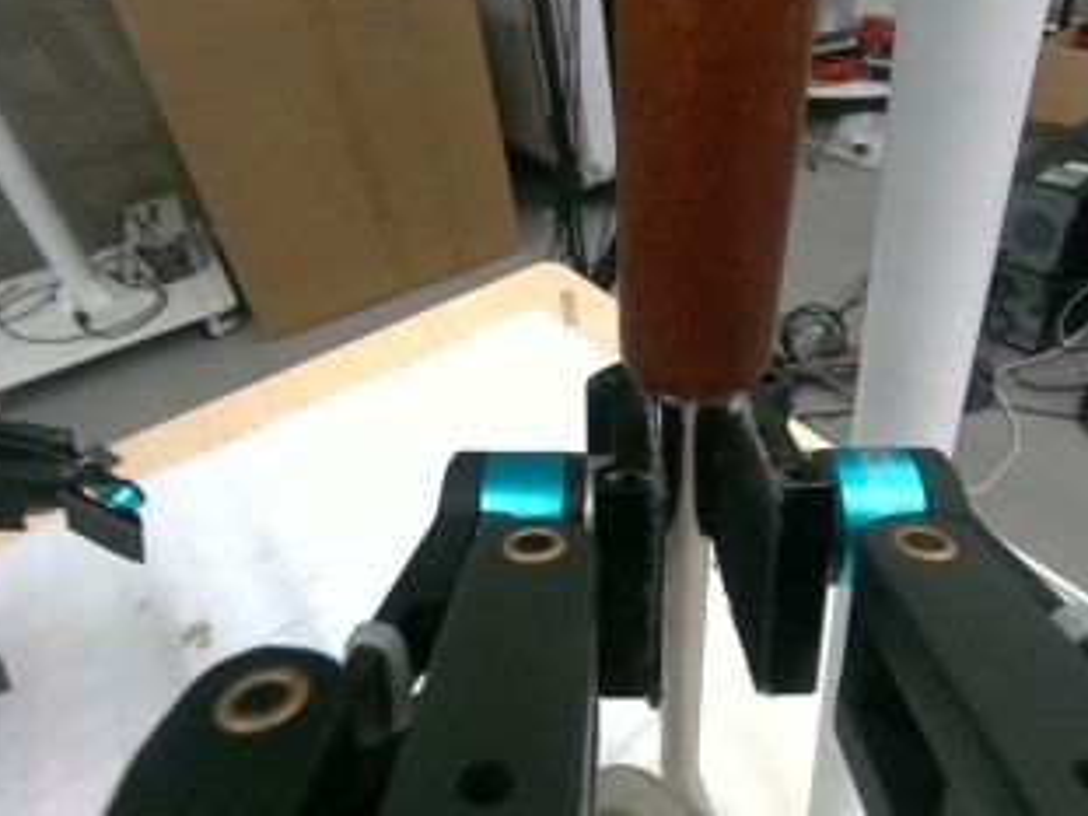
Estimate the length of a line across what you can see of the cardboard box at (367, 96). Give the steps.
Real span ≈ 72.3 cm
Opposite edges: (186, 160), (483, 56)
Span in the image = √((483 - 186)² + (160 - 56)²) = 315 px
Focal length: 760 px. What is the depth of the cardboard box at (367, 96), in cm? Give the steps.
Depth = focal length × real span / span in the image = 760 × 72.3 / 315 = 174.4 cm
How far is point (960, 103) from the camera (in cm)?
10.2
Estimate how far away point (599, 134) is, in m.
2.021
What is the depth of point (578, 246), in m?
1.531
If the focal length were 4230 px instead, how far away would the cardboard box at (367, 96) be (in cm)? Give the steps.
Depth = focal length × real span / span in the image = 4230 × 72.3 / 315 = 970.9 cm
